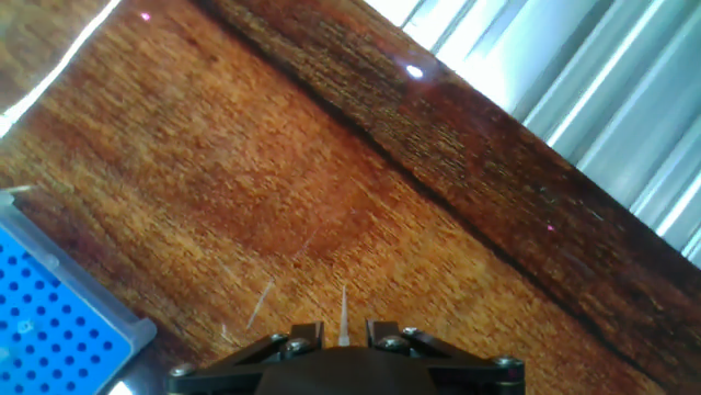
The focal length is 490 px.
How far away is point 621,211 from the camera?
276 mm

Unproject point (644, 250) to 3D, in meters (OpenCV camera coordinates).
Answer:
(0.162, 0.032, 0.277)

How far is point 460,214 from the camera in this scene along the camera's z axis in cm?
27.5

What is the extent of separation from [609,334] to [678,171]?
0.099 metres

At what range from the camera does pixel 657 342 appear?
0.276 m

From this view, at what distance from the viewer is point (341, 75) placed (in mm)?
276

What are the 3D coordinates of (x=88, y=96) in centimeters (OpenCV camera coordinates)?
(-14.7, -5.3, 27.4)

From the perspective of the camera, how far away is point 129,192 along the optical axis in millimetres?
274

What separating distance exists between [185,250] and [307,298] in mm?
72

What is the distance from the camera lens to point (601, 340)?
10.86 inches

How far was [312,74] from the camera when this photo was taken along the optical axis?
0.904 ft

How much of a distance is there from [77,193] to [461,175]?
0.213m

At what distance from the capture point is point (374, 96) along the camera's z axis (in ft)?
0.904

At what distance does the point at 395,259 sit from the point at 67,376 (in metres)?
0.174

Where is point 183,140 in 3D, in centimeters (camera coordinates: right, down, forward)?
(-9.4, -2.9, 27.5)

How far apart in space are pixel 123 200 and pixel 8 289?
2.67 inches

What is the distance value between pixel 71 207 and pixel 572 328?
0.934 ft

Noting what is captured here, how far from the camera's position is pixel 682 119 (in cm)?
27.9
